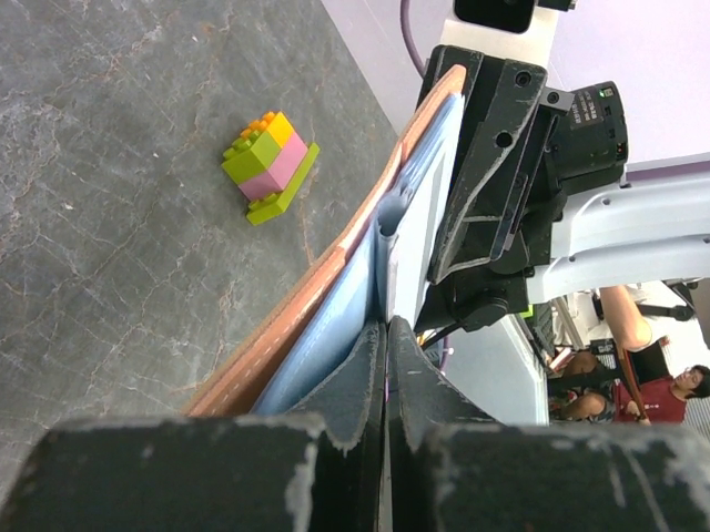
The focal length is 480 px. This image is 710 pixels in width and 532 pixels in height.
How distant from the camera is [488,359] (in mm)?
722

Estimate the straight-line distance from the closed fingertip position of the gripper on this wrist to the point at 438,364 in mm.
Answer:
433

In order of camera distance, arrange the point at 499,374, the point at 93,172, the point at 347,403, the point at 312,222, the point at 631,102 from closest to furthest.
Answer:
the point at 347,403 → the point at 93,172 → the point at 312,222 → the point at 631,102 → the point at 499,374

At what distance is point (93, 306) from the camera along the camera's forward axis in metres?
0.254

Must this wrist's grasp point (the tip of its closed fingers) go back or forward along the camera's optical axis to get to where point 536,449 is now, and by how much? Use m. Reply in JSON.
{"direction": "back", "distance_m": 0.117}

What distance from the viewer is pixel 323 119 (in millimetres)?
513

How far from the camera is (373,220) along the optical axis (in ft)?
0.423

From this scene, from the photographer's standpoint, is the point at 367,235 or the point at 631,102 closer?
the point at 367,235

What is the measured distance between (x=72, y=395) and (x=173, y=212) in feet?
0.411

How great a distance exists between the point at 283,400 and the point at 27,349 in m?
0.183

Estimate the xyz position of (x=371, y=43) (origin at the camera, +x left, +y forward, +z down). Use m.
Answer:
(-0.022, 0.637, -0.296)

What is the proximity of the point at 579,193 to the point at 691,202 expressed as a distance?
0.282 feet

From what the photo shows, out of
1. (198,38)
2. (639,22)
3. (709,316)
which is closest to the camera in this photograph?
(198,38)

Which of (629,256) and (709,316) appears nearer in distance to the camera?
(629,256)

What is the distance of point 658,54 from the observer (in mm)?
558

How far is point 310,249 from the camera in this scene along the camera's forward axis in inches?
16.80

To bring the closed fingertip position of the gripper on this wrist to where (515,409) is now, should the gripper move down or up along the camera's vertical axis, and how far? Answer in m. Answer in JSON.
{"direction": "down", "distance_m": 0.215}

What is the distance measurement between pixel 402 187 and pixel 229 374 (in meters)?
0.070

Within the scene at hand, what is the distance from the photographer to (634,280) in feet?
1.343

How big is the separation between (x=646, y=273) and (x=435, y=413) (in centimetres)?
40.8

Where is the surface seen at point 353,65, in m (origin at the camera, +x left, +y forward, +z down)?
(0.001, 0.622, -0.259)

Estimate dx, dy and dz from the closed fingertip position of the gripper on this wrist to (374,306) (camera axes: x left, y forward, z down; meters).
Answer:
(0.005, -0.012, -0.008)

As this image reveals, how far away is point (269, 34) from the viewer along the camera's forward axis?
1.543 feet

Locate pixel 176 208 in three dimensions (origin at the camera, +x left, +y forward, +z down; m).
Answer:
(0.113, 0.317, -0.037)

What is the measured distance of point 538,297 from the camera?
1.418 ft

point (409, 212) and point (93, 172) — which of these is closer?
point (409, 212)
